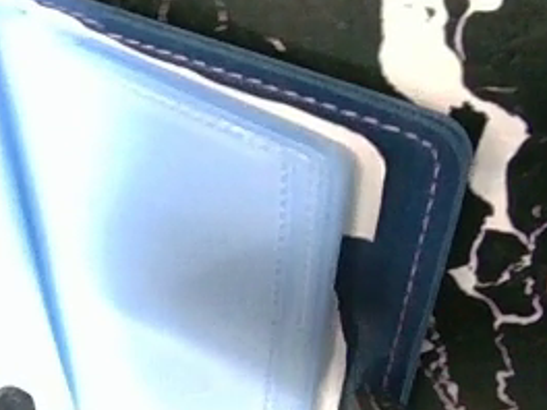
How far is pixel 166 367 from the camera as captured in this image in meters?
0.167

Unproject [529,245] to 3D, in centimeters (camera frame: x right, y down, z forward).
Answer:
(3.5, 0.6, 12.4)

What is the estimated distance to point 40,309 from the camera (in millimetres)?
176

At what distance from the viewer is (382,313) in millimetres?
138

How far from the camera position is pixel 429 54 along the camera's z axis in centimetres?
11.7

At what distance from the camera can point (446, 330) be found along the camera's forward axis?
0.457ft

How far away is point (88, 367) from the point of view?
0.182m

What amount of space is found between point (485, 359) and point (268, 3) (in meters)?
0.062

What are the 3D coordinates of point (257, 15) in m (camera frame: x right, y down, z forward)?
(-0.002, -0.026, 0.127)

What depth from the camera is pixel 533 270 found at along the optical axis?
12.5cm

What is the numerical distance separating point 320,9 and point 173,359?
0.074 meters

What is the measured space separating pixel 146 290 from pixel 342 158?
0.051 metres

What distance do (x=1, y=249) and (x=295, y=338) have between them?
0.195ft

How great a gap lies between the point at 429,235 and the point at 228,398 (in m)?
0.055

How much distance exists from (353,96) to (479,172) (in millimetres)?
20

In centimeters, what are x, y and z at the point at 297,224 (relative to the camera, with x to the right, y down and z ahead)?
(0.3, 0.3, 13.4)

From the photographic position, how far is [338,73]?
12.6cm

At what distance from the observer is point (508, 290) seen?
0.129m
